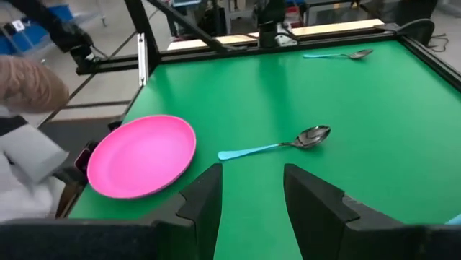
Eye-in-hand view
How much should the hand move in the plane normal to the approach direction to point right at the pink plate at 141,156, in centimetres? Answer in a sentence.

The alignment correction needed for the pink plate at 141,156 in the tool frame is 18.3 cm left and 14.4 cm down.

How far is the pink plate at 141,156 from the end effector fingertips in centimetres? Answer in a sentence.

The straight-line distance between the gripper tips and the pink plate at 141,156 is 38.1 cm.

